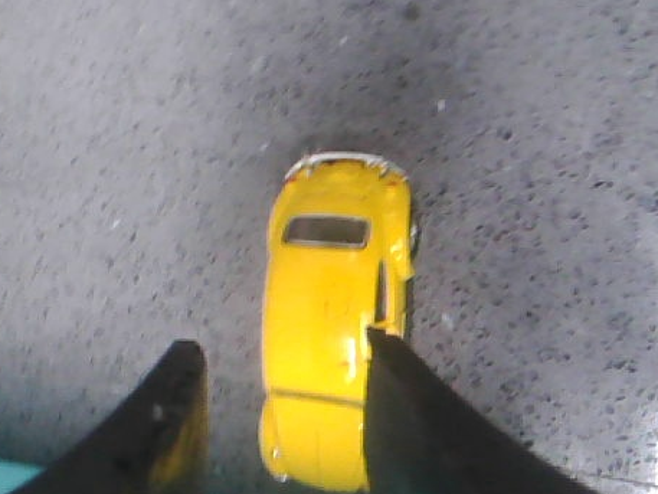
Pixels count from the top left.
Between point <280, 464> and point <6, 383>, the greater distance from the camera belongs to point <6, 383>.
Between point <30, 270> and the beetle @ <329, 323>, the greater distance from the camera belongs to point <30, 270>.
Between point <606, 360> and point <25, 444>, the greater distance from the camera belongs to point <25, 444>.
Measured from the camera, point <66, 223> is 26.7 cm away.
Point <192, 306> has a depth from the camera of 25.6 cm.
